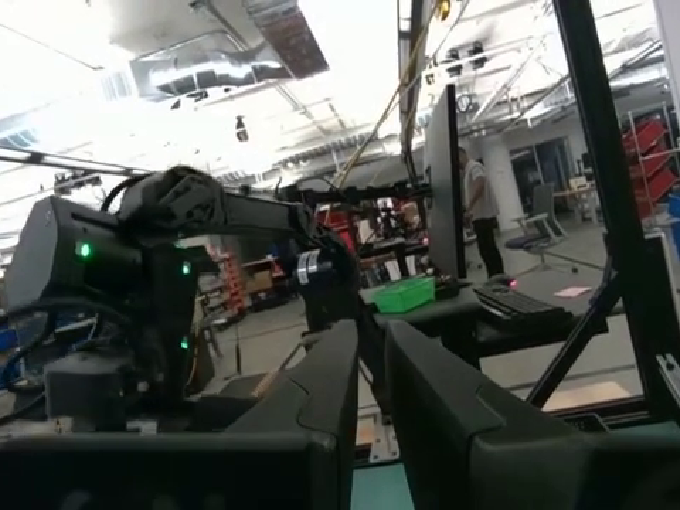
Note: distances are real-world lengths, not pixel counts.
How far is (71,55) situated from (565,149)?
4.765 metres

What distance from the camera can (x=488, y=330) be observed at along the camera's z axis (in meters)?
1.103

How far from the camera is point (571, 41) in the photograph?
67.0 centimetres

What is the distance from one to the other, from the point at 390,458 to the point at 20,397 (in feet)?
1.849

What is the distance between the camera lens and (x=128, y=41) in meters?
3.413

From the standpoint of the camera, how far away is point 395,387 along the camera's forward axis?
95 millimetres

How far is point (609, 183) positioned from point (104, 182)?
5.362 meters

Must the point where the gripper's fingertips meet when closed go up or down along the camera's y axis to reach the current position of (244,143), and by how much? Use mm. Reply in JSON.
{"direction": "up", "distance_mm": 1288}

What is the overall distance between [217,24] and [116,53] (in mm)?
806

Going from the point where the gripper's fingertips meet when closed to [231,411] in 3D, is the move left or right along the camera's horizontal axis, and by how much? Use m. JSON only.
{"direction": "left", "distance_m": 0.080}

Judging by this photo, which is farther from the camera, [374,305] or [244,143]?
[244,143]

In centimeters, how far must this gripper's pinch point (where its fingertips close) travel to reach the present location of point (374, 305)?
106.9

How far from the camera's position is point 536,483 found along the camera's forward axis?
0.153ft

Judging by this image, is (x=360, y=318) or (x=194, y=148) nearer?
(x=360, y=318)

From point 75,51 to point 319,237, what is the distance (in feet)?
12.202

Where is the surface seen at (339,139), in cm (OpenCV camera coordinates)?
(-1.2, -135.5, 540.8)

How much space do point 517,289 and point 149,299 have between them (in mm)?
1209

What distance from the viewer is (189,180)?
0.366 meters

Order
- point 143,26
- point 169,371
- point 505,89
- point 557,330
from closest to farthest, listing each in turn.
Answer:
point 169,371 → point 557,330 → point 143,26 → point 505,89

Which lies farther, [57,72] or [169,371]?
[57,72]

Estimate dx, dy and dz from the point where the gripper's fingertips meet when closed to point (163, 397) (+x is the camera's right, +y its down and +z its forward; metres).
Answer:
(-0.135, 0.082, 0.216)

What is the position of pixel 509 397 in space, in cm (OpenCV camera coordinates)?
(2.5, 2.1, 6.7)

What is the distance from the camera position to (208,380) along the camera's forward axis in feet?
13.147

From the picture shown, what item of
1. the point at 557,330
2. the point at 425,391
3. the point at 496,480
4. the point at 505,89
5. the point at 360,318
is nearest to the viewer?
the point at 496,480

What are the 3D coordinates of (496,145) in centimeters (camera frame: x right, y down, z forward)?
(173.4, -121.8, 513.1)

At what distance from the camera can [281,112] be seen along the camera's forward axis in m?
5.197

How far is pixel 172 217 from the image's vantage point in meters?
0.349
